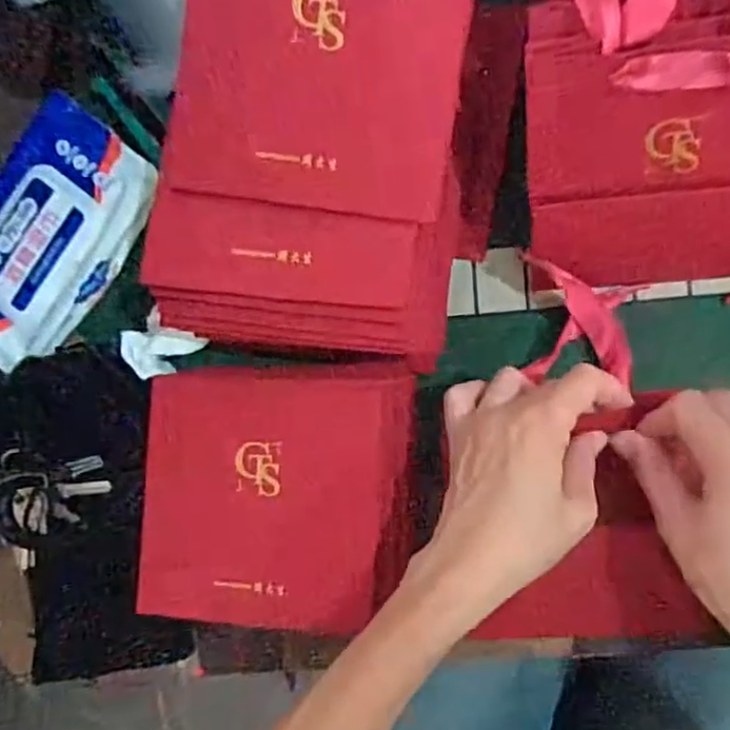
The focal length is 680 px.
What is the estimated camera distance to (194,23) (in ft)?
1.176

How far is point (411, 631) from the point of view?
1.004 ft

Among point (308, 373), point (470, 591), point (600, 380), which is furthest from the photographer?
point (308, 373)

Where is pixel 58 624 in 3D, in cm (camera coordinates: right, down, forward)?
(-19.1, 16.4, 43.3)

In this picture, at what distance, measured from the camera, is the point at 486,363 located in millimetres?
413

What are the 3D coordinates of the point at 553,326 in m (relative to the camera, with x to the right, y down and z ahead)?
(0.114, -0.022, 0.404)

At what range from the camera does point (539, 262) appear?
38.3cm

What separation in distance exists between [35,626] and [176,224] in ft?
0.886

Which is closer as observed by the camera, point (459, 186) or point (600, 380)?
point (600, 380)

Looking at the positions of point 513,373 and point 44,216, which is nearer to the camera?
point 513,373

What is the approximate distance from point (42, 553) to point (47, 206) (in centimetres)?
21.8

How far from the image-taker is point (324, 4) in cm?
33.9

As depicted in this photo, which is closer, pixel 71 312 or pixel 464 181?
pixel 464 181

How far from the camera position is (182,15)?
36.5 centimetres

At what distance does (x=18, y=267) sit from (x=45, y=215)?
3.8 centimetres

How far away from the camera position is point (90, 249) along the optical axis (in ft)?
1.509

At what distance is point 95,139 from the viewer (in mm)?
465

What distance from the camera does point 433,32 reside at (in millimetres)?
367

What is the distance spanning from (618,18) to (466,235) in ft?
0.460

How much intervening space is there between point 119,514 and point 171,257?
0.168m

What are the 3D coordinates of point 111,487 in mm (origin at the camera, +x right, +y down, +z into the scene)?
(-154, 77, 429)

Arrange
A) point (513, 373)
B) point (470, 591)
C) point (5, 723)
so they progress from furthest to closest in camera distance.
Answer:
point (5, 723)
point (513, 373)
point (470, 591)

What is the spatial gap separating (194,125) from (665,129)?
0.762 ft
